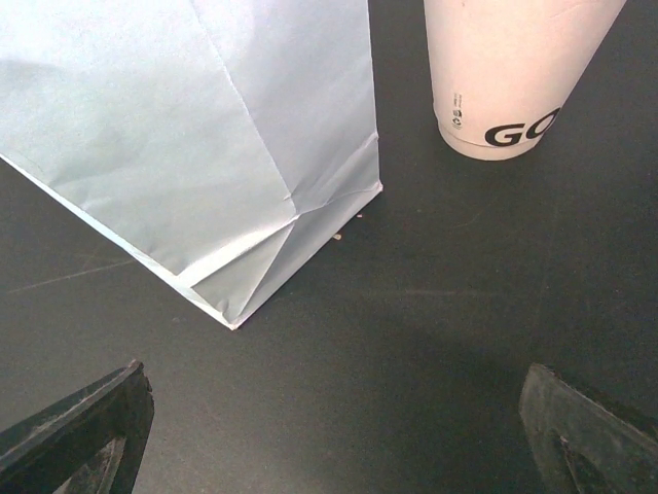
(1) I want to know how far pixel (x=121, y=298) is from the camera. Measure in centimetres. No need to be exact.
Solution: Approximately 23 cm
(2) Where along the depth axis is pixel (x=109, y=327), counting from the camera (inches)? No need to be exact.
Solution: Approximately 9 in
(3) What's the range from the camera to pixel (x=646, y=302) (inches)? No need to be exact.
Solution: Approximately 7 in
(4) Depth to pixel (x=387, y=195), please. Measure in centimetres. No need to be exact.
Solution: Approximately 23 cm
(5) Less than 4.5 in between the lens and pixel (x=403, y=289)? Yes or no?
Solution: No
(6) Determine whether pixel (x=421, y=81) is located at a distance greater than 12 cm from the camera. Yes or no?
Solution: Yes
